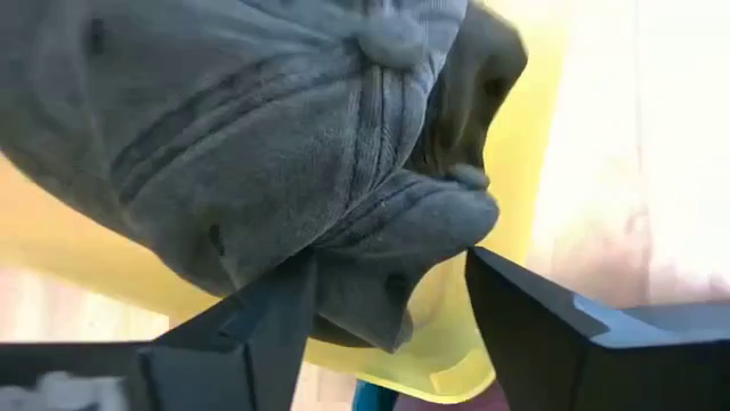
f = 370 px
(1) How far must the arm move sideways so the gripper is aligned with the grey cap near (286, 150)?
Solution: 2.7 cm left.
